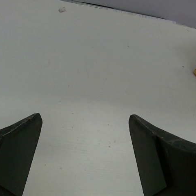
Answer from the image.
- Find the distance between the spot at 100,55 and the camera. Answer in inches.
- Roughly 20.1 inches.
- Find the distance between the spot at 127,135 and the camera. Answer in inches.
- Roughly 16.3 inches.
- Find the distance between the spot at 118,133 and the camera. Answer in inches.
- Roughly 16.2 inches.
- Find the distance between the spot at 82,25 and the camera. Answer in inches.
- Roughly 21.6 inches.
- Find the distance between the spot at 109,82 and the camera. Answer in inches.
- Roughly 18.6 inches.
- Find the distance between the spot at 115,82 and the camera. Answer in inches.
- Roughly 18.8 inches.
